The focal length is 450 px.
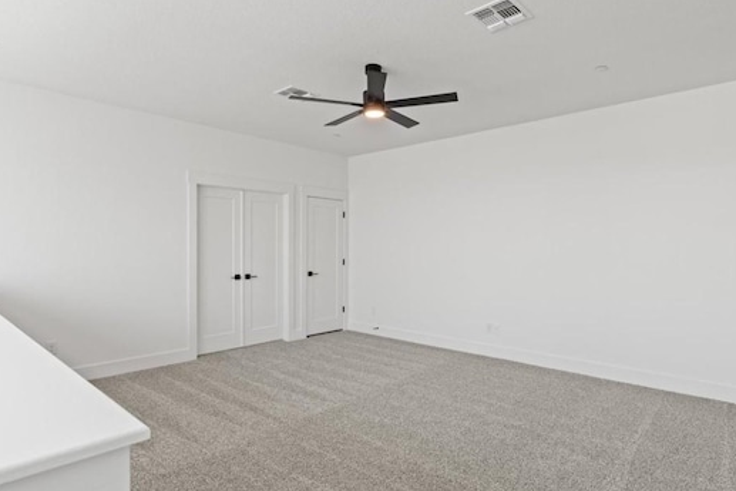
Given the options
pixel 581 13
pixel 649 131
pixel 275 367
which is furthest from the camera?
pixel 275 367

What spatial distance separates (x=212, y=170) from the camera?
5628 millimetres

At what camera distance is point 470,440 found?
10.2 feet

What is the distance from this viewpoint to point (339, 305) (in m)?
7.14

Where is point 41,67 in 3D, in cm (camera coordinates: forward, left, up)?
(392, 265, 145)

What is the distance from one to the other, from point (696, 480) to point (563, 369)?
7.49 ft

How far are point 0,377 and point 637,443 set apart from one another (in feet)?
11.5

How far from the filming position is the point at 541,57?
3.38 m

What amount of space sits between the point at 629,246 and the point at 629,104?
1.43 m

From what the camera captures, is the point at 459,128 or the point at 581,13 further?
the point at 459,128

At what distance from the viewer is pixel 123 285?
494 cm

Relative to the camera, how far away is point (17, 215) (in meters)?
4.32

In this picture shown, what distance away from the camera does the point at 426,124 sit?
5286 mm

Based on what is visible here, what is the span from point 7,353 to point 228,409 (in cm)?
266

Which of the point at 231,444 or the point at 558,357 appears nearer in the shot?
the point at 231,444

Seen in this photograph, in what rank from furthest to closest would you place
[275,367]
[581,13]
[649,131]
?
[275,367]
[649,131]
[581,13]

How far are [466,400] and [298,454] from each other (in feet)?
5.39

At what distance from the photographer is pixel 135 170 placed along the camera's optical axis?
503 cm

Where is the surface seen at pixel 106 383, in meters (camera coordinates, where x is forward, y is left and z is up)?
(4.58, 2.53, -1.35)

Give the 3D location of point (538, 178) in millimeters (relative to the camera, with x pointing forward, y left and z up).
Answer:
(5058, -1970, 767)

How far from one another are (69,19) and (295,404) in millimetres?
3192

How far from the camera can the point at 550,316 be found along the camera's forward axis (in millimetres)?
4925

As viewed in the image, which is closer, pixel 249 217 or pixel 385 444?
pixel 385 444
